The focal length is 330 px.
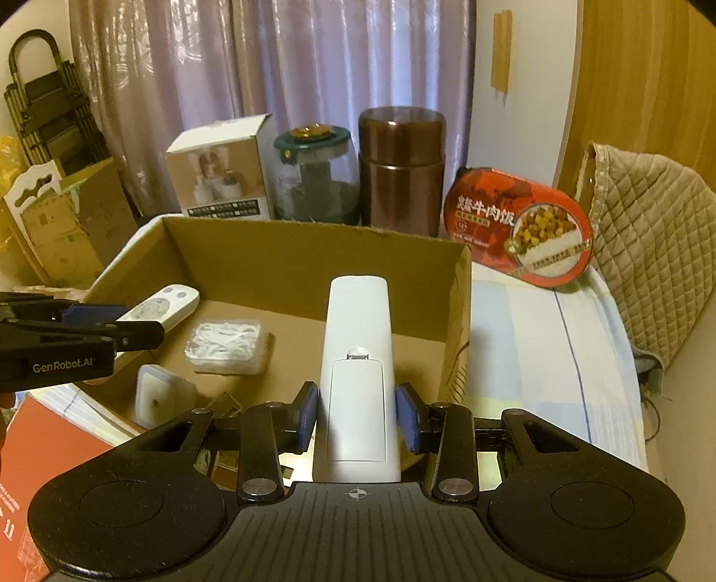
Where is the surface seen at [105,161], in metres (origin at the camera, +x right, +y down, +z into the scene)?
(-0.886, -0.518, 0.840)

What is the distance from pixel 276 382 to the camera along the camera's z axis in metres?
0.32

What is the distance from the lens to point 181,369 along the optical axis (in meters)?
0.34

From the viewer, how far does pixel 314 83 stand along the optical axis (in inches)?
42.44

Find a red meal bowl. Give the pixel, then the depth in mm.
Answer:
[519, 226], 379 mm

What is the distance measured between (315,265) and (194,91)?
1333 millimetres

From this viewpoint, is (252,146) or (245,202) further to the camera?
(245,202)

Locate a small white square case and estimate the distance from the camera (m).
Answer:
(156, 394), 0.256 m

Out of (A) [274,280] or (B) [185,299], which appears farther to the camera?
(A) [274,280]

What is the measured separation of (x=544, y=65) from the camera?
389mm

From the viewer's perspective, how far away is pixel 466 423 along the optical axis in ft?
0.27

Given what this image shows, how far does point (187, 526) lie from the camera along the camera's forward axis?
0.04 m

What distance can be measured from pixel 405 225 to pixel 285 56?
3.416 feet

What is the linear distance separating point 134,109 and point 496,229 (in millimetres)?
1657

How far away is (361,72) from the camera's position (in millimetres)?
990

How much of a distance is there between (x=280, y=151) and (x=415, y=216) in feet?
0.62

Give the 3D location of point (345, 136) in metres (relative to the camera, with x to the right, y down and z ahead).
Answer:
(-0.015, -0.218, 0.383)

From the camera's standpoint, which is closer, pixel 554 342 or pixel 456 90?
pixel 554 342

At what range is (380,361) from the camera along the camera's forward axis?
0.491 feet
